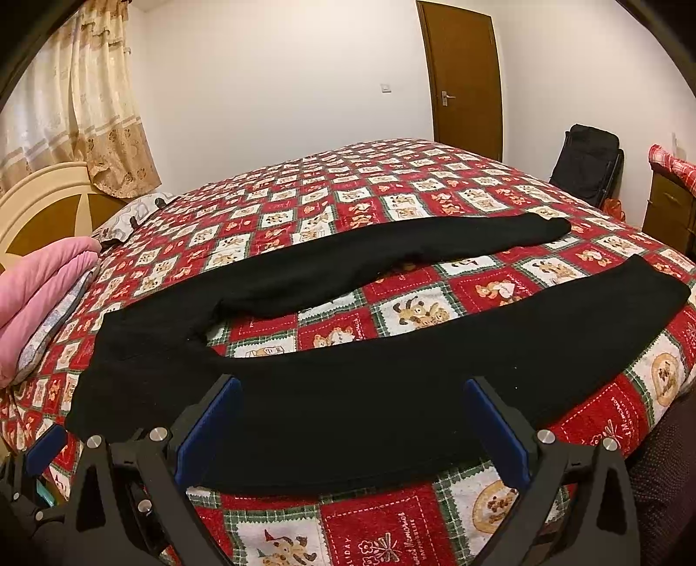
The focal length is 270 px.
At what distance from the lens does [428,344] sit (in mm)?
230

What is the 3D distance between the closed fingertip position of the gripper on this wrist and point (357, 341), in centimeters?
12.1

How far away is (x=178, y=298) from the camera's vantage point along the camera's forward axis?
0.358 metres

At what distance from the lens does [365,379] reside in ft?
0.716

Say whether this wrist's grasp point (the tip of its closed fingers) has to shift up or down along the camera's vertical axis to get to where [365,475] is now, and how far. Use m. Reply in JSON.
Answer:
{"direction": "down", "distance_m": 0.088}

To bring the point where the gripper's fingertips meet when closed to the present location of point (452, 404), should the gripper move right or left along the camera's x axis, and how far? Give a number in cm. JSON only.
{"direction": "right", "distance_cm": 7.6}

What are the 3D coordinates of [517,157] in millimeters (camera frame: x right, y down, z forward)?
(1691, -1442, 2050)

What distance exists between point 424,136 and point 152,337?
2552 mm

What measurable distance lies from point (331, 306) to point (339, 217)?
10.12 inches

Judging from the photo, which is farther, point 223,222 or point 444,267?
point 223,222

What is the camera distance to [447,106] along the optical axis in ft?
6.111

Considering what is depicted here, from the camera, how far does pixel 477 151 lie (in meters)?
2.162

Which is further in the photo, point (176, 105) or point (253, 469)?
point (176, 105)

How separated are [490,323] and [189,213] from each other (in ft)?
3.081

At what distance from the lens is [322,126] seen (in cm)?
183.7

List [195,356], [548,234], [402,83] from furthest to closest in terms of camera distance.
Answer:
[402,83] > [548,234] > [195,356]

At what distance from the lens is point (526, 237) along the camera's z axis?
1.090ft

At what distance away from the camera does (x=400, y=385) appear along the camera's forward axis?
206 millimetres

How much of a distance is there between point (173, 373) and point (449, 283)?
33.1 centimetres

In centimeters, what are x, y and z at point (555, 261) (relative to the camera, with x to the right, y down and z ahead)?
(26.5, -4.9, 27.1)

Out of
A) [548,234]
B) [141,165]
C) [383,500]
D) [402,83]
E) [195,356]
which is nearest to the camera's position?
[383,500]

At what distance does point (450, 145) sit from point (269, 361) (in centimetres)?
260.2

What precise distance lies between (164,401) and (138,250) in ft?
2.140

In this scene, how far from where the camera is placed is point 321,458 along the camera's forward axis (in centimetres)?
17.2

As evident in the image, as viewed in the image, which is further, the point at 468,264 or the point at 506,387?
the point at 468,264

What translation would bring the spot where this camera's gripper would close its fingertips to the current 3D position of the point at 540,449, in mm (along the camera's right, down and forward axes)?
(56, 9, -73)

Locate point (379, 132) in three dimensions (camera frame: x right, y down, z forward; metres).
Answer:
(0.237, -1.434, 1.976)
